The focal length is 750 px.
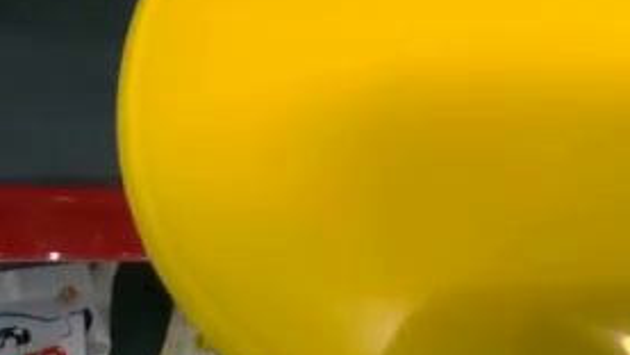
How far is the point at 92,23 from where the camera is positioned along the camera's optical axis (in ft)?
1.675

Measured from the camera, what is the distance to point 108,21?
513 millimetres

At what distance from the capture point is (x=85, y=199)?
392mm

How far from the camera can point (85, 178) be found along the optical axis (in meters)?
0.399

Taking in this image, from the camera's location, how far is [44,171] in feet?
1.323

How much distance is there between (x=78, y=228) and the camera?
396 millimetres

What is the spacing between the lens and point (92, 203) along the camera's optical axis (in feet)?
1.288

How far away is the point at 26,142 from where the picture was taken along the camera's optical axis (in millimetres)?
422

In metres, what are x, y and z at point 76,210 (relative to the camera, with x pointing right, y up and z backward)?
(-0.117, -0.018, -0.394)

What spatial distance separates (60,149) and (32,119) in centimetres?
3.2

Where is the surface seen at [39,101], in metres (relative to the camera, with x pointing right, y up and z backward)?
(-0.151, 0.041, -0.449)

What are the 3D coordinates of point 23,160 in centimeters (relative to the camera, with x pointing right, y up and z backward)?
(-14.7, 0.7, -41.1)

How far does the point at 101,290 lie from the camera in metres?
0.815
